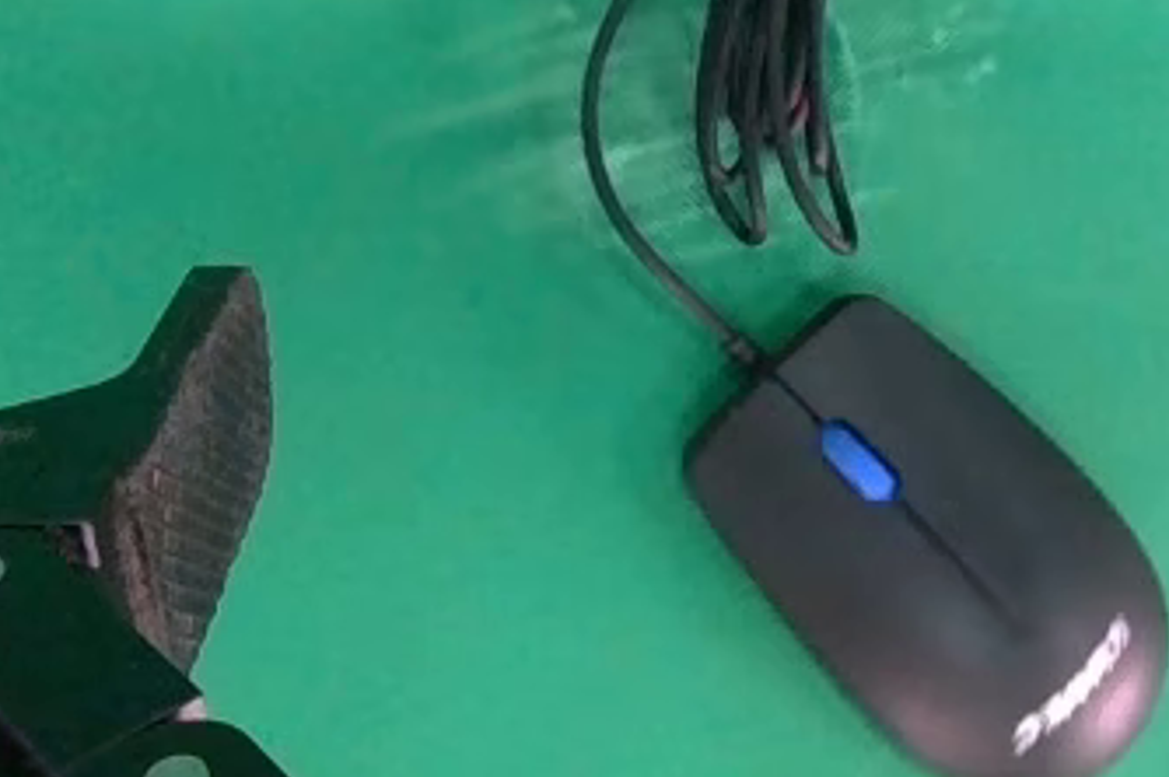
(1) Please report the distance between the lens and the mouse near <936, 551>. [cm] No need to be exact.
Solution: 29 centimeters
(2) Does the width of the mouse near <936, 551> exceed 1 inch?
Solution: Yes
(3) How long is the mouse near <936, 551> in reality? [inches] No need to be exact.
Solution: 4 inches
